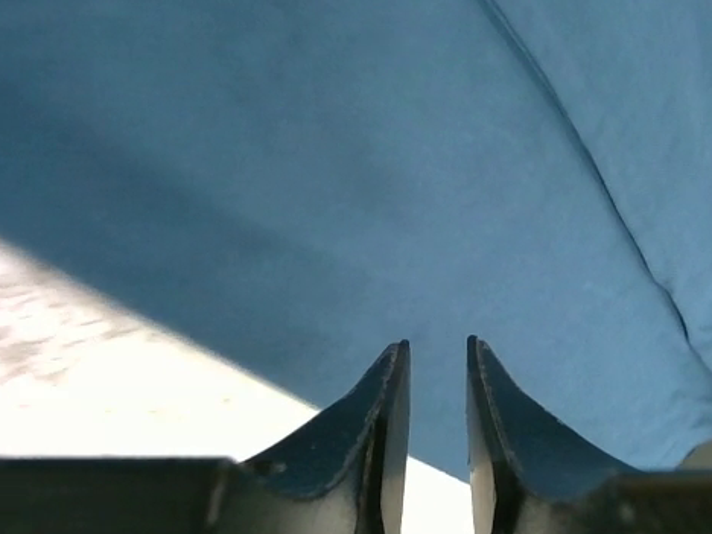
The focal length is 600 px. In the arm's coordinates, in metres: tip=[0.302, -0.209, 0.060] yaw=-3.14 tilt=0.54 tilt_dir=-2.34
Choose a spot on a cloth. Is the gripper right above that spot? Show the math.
Cloth: at (327, 136)
Where the gripper would land: (378, 270)
Gap right in the picture ≈ -0.013 m
Gap up in the picture ≈ 0.046 m
Picture right, in the arm's axes = (cos(yaw), sin(yaw)) = (cos(-3.14), sin(-3.14)) = (-1.000, -0.002)
Picture up, in the arm's axes = (-sin(yaw), cos(yaw)) = (0.002, -1.000)
Move = gap right · picture right + gap up · picture up = -0.013 · (-1.000, -0.002) + 0.046 · (0.002, -1.000) = (0.013, -0.046) m
Goal = tip + move = (0.302, -0.209) + (0.013, -0.046) = (0.315, -0.255) m
Distance to move = √(0.013² + (-0.046)²) = 0.048 m
Lined up (within 0.02 m)? 0.048 ≥ 0.02, so no
